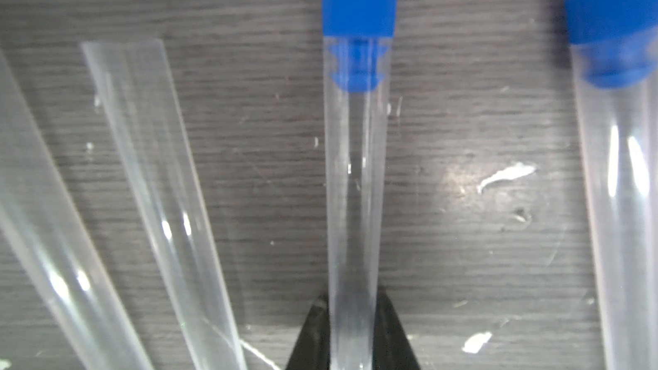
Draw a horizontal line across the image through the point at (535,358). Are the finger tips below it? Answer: No.
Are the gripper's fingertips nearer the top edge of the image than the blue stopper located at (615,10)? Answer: No.
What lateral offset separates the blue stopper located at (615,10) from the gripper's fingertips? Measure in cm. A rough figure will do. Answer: 5 cm to the right.
